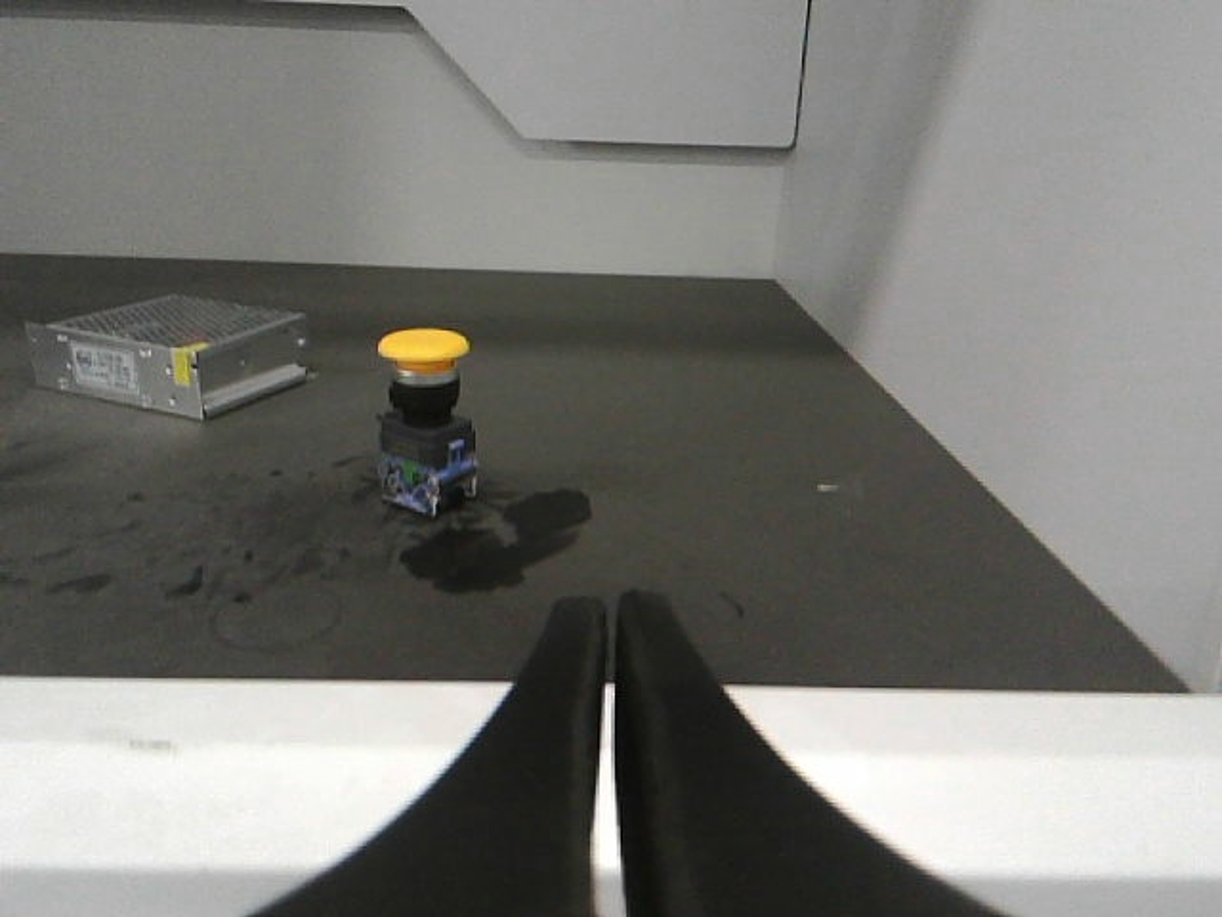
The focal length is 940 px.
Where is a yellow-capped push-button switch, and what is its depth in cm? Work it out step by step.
Pixel: (426, 352)
Endpoints: (379, 351), (466, 351)
Apparent size = 466 - 379 = 87 px
Actual size ~ 3.7 cm
Distance from the camera = focal length * actual size / apparent size = 940 * 3.7 / 87 = 40.0 cm
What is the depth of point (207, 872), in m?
0.219
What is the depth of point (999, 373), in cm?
47.1
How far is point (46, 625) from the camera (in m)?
0.330
